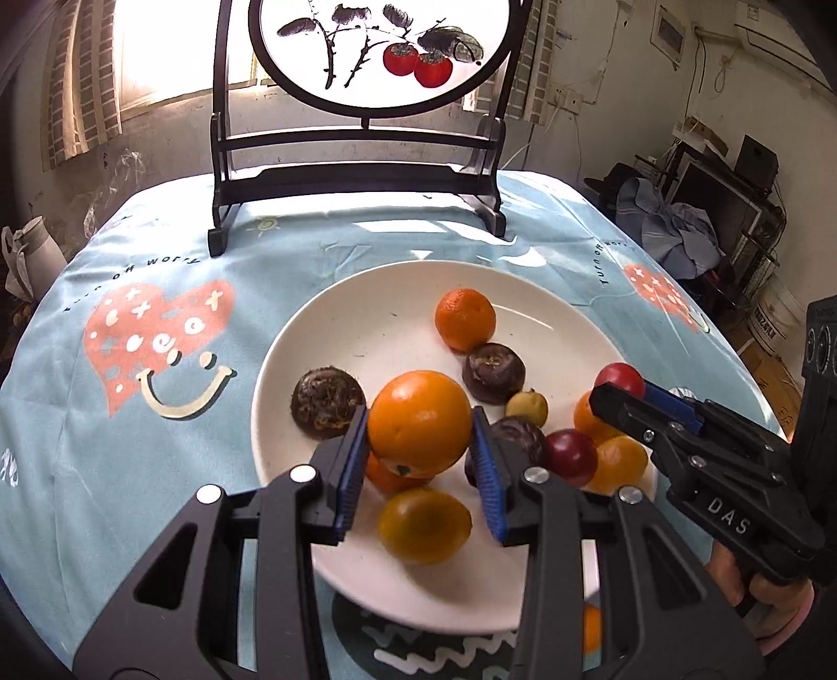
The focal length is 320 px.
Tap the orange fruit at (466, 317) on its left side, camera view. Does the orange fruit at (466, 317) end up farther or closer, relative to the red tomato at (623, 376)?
closer
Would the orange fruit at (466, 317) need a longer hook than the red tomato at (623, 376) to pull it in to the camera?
yes
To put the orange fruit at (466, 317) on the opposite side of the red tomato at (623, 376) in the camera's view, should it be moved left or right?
right
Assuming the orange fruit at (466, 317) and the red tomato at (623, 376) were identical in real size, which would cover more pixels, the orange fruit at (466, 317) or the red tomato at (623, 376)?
the red tomato
